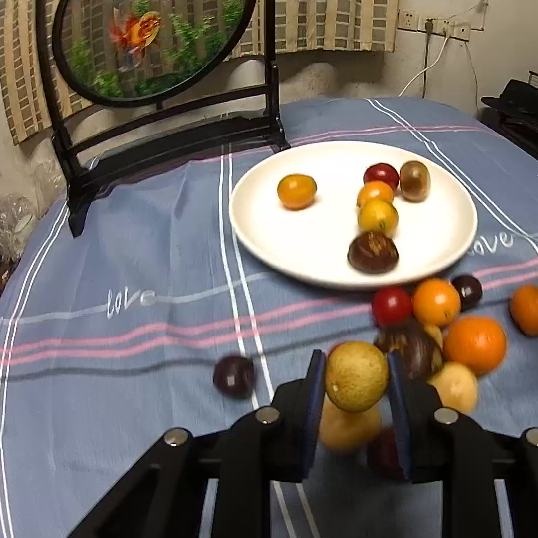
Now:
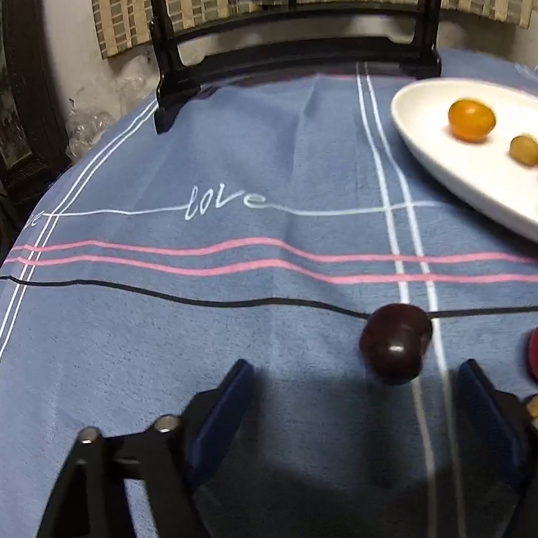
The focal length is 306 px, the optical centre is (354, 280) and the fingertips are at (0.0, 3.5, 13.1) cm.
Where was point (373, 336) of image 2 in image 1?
[219, 376]
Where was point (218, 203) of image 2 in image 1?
[125, 303]
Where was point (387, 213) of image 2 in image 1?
[230, 289]
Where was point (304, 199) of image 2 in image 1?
[179, 287]
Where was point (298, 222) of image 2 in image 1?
[176, 307]
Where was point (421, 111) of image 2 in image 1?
[257, 193]
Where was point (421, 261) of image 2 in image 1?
[251, 319]
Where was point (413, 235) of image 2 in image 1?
[247, 302]
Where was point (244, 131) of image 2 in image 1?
[136, 234]
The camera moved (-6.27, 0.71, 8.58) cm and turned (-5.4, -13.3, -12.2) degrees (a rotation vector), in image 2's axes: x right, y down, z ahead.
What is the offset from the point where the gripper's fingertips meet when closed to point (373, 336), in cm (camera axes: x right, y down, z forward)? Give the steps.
Match in image 1: (219, 376)
Lens distortion: too large to triangulate
Estimated depth ≈ 11.4 cm
Right of the camera = (x - centre x) · depth / focal length = (373 - 354) · 11.4 / 306 = 0.7 cm
Down from the camera = (y - centre y) · depth / focal length = (336 - 280) · 11.4 / 306 = 2.1 cm
From the fingertips = (right, down, depth) - fingertips = (0.7, 2.1, 11.4) - (0.0, 3.5, 13.1) = (0.7, -1.4, -1.7) cm
Between the fingers? maybe
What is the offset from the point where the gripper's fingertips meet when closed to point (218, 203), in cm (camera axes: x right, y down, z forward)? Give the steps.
Match in image 1: (125, 303)
Lens distortion: large, but it has little effect on this depth
Without the rotation = (125, 303) rotated by (5.4, 13.3, 12.2) degrees = (223, 237)
Shift in y = 237 - 203 = 34 px
Pixels from centre = 237 - 280 = -43 px
Depth = (focal length · move down - pixels from centre · move ahead) / shift = (306 · 0.71 - (-43) · 8.58) / 34 = (217.26 - (-368.94)) / 34 = 586.2 / 34 = 17.2 cm
Right of the camera ≈ -8.5 cm
Down from the camera ≈ -4.8 cm
From the fingertips = (right, down, depth) - fingertips = (-8.5, -4.8, 17.2) - (0.0, 3.5, 13.1) = (-8.5, -8.3, 4.1) cm
Between the fingers? no
